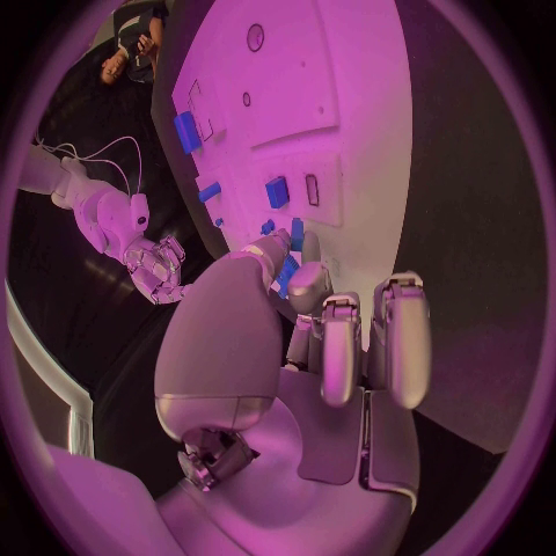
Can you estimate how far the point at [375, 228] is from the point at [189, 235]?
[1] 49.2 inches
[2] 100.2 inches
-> [1]
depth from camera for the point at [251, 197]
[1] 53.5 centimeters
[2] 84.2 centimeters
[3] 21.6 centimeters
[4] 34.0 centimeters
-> [3]
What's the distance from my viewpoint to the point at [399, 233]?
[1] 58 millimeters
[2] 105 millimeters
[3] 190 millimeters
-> [2]
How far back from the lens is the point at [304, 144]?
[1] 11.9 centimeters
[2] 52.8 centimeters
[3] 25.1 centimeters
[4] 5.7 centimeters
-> [1]
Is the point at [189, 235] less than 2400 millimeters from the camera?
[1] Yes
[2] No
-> [1]
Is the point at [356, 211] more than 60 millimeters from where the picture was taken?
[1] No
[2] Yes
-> [2]
